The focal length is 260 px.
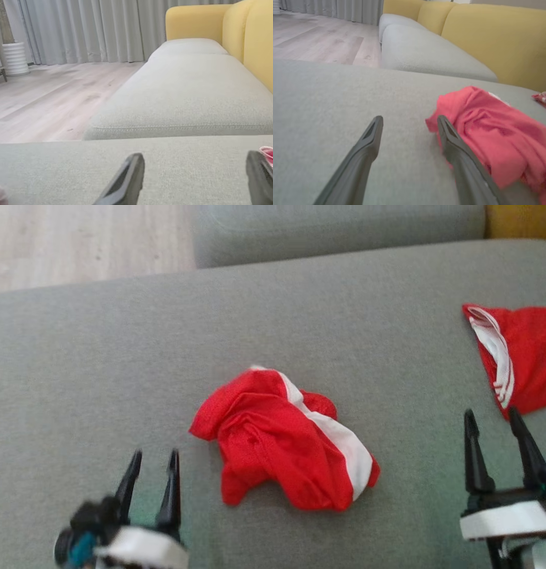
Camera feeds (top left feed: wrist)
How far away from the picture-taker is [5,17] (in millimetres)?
3414

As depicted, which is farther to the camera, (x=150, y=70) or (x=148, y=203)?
(x=150, y=70)

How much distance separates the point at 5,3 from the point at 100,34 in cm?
113.7

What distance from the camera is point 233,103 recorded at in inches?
25.69

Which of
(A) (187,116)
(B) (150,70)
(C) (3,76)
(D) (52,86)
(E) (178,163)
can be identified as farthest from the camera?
(C) (3,76)

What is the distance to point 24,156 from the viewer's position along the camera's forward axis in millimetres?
448

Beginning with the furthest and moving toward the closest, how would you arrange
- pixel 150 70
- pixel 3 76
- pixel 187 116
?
pixel 3 76
pixel 150 70
pixel 187 116

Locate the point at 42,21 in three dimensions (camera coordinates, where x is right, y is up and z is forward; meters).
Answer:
(-1.224, 1.068, 3.947)

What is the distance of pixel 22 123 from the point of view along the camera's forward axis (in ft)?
5.796

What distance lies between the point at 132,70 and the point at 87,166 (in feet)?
9.426

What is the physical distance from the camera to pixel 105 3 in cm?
371.5

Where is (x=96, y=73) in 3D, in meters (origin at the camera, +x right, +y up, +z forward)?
(-0.439, 0.328, 3.230)

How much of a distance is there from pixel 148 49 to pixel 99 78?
3.718ft

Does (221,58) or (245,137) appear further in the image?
(221,58)

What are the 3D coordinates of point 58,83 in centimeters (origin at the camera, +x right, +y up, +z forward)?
(-74.6, 16.8, 281.0)

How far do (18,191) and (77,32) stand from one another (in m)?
3.787

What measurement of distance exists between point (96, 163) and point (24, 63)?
334.5cm

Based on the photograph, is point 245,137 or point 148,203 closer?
point 148,203

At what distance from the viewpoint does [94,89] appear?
243.7 centimetres

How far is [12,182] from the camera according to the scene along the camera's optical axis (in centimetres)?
36.0

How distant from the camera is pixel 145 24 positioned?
12.141 ft

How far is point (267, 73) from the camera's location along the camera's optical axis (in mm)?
973

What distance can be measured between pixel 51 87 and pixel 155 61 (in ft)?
4.995
